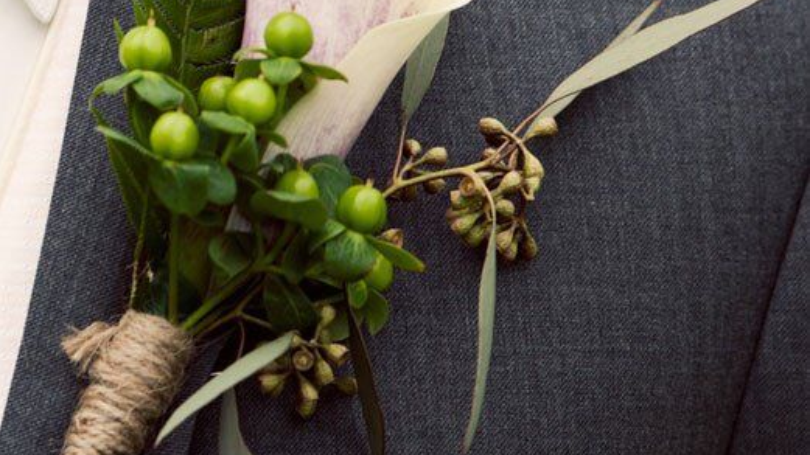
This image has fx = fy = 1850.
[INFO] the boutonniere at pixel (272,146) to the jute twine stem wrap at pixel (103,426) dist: 9.3 centimetres
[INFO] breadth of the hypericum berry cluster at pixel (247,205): 8.9 centimetres
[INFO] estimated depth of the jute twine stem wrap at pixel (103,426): 52.0 centimetres
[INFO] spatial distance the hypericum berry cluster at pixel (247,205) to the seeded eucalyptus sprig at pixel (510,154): 9.8 centimetres
